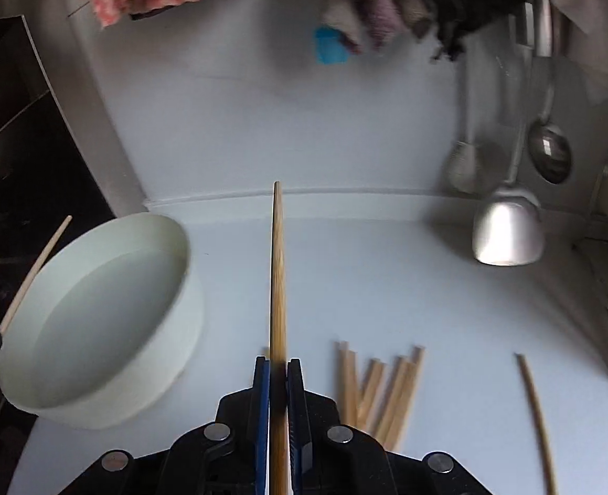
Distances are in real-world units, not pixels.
Distance of point 163,49 relative to point 222,25? Tell me briefly.
Answer:
That's roughly 8.4 cm.
Find the distance between point 254,126 and the camera. Tell me briefly.
Answer:
The camera is 38.6 cm from point 254,126.
depth of point 163,49
Tell me briefly.
Answer:
Approximately 32.3 cm.
How far is point 379,249 from where the picture was taken? Tell me briefly.
Answer:
Point 379,249 sits about 38.0 cm away.
Quick one: depth of point 536,230? Tell me briefly.
Answer:
That's 29.4 cm.
How far back from the lens is point 201,116? Tell me briefly.
Answer:
It's 38.5 cm away.
Camera distance of point 444,317? Tell me briefly.
Answer:
Looks like 29.1 cm.
